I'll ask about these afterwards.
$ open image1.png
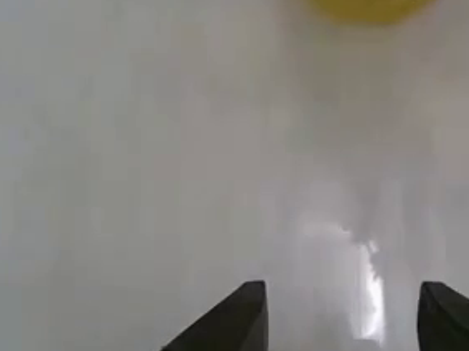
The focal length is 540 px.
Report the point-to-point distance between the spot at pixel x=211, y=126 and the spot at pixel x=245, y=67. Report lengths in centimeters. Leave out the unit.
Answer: 2.7
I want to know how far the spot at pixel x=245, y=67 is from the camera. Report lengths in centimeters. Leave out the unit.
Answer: 20.5
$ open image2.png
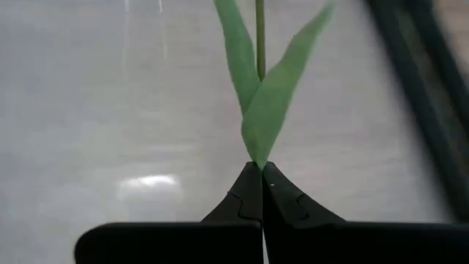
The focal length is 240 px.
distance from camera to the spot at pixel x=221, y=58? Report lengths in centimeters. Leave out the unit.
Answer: 21.3
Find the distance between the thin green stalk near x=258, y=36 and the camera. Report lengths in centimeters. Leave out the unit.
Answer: 22.8
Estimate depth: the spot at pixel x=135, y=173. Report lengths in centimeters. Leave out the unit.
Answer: 16.8
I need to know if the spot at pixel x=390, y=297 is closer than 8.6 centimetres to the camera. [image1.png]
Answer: no
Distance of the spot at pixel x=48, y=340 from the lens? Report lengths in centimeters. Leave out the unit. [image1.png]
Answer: 18.1
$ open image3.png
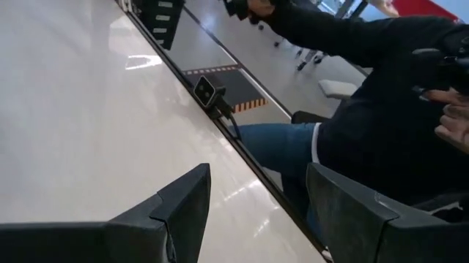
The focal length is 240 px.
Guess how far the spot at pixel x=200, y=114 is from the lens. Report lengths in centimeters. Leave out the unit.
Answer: 43.5
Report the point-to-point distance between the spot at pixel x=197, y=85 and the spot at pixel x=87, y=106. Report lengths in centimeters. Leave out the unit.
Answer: 17.7
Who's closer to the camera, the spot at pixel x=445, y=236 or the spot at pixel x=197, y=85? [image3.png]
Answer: spot at pixel x=445, y=236
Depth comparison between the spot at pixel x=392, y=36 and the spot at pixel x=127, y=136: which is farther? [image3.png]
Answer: spot at pixel x=392, y=36
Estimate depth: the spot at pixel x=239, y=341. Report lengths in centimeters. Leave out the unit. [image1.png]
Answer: 7.4
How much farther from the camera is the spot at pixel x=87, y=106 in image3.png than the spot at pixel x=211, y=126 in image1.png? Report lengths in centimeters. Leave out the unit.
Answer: 13.9
